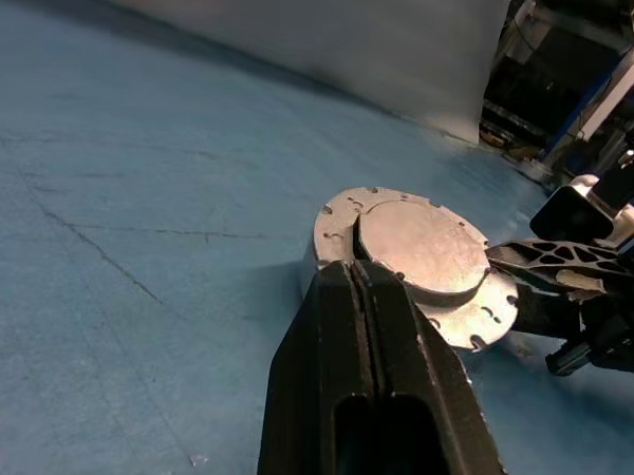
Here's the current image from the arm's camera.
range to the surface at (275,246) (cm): 22
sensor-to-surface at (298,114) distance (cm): 49
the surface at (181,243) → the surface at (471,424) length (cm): 16
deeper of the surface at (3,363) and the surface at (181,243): surface at (181,243)
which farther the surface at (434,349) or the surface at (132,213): surface at (132,213)
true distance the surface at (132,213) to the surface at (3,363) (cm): 9
